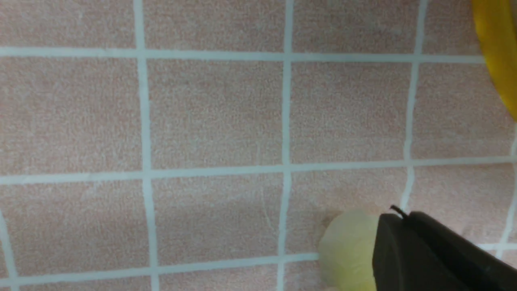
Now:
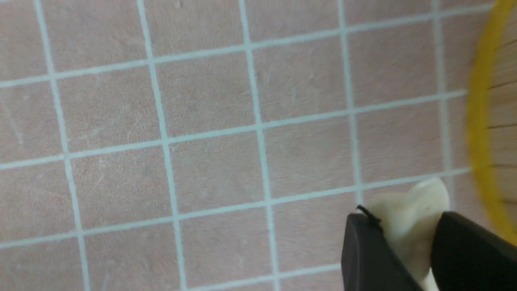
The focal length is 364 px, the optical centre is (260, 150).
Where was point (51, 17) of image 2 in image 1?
out of view
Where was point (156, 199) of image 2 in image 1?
out of view
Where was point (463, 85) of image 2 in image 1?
out of view
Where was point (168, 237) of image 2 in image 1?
out of view
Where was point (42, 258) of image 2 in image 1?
out of view
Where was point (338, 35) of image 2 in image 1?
out of view
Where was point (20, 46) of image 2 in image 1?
out of view
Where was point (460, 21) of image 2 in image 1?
out of view
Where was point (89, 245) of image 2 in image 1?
out of view
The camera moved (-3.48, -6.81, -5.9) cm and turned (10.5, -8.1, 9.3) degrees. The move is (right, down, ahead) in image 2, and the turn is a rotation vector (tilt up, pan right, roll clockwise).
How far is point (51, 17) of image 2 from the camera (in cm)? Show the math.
In image 1: out of view, so can't triangulate
Depth by eye ~ 17.4 cm
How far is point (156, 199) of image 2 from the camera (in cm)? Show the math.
In image 1: out of view, so can't triangulate
Depth by eye ~ 18.3 cm
